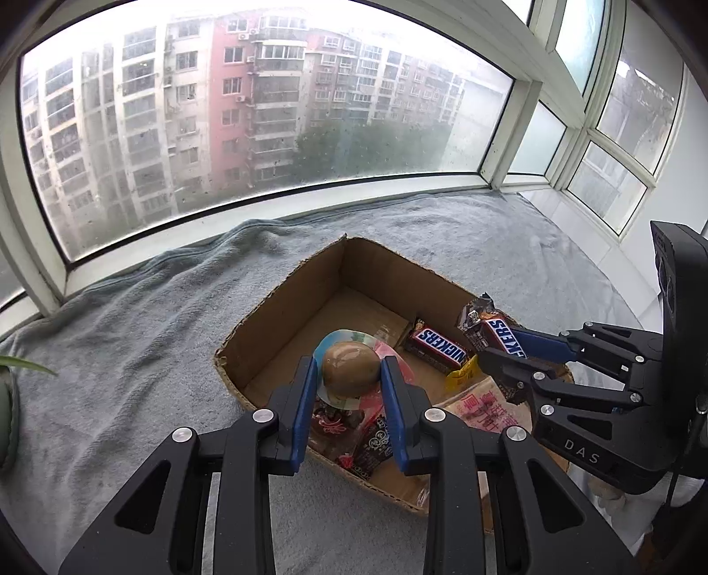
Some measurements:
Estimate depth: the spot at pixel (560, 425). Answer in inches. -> ~3.0 inches.
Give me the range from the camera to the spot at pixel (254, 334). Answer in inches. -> ~6.9 inches.
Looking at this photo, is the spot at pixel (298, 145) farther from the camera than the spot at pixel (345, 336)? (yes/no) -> Yes.
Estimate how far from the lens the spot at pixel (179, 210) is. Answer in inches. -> ~10.7 inches.
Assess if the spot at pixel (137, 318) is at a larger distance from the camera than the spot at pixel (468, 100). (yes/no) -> No.
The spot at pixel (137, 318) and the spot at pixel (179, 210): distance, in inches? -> ~5.5 inches.
